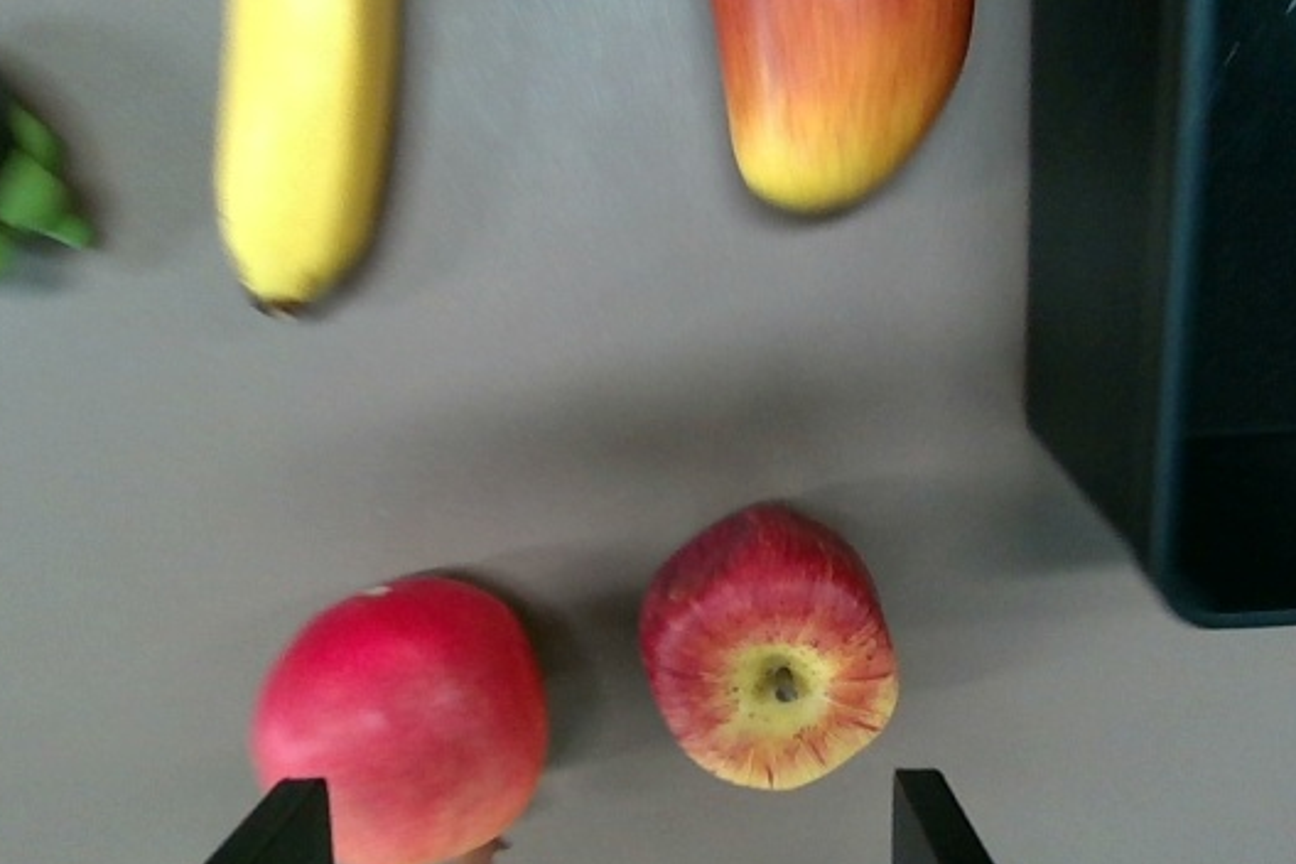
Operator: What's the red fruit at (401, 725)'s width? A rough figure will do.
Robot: 3 in
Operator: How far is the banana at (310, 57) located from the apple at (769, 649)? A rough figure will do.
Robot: 7 in
